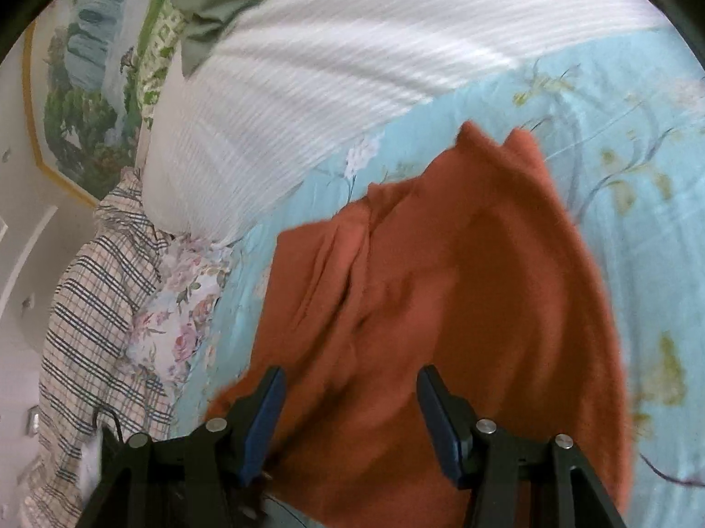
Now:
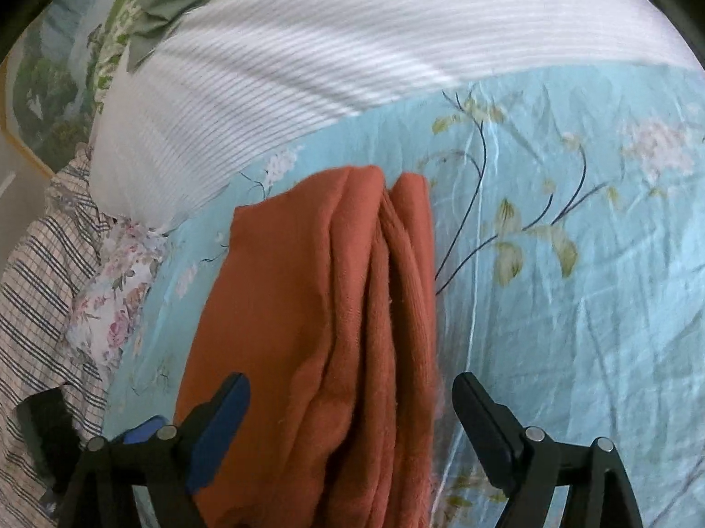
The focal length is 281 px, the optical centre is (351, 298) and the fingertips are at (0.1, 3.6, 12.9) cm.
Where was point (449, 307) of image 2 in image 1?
[588, 240]
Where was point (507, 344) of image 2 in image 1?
[641, 263]
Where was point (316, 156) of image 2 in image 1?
[400, 141]
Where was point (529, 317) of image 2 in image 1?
[651, 238]
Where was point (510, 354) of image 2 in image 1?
[646, 271]
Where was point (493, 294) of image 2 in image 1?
[620, 223]
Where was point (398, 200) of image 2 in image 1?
[517, 150]
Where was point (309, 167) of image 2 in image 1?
[395, 151]
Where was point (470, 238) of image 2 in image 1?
[585, 182]
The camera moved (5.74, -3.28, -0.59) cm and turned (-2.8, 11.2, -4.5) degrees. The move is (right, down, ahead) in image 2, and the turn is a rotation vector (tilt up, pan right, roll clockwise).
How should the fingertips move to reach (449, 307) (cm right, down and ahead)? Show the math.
In image 1: (588, 240)
Lens distortion: too large to triangulate
Depth ≈ 14.0 cm
Right of the camera ≈ 5.1 cm
Down from the camera ≈ 0.5 cm
Offset = (right, down, depth) − fingertips = (5.1, 0.5, 14.0) − (0.1, 3.6, 12.9) = (5.0, -3.1, 1.1) cm
Would the fingertips close on that exact spot? no
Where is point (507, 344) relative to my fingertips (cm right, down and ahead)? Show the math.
In image 1: (641, 263)
Lens distortion: too large to triangulate
Depth ≈ 11.3 cm
Right of the camera ≈ 7.1 cm
Down from the camera ≈ 2.1 cm
Offset = (right, down, depth) − fingertips = (7.1, 2.1, 11.3) − (0.1, 3.6, 12.9) = (7.0, -1.5, -1.6) cm
Would the fingertips close on that exact spot? no
